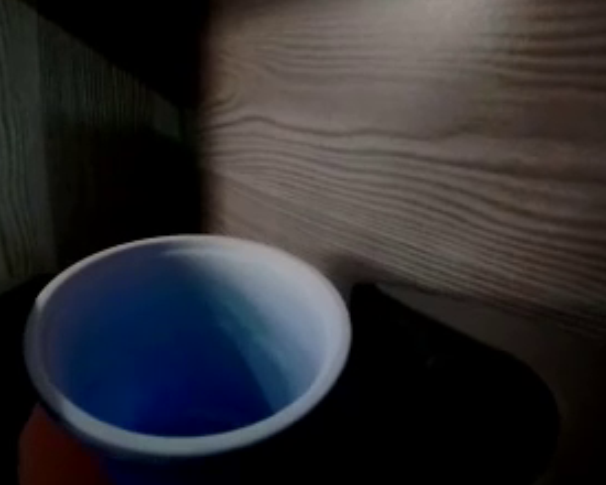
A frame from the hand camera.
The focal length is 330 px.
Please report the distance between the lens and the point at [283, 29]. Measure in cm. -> Looks like 12.0 centimetres.
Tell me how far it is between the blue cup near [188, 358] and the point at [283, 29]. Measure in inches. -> Close to 5.3 inches.
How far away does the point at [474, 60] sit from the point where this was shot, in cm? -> Depth: 8.0 centimetres.
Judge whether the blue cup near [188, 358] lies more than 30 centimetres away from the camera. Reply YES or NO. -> NO
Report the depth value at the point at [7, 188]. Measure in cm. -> That's 13.6 centimetres.
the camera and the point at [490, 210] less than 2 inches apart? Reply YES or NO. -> NO
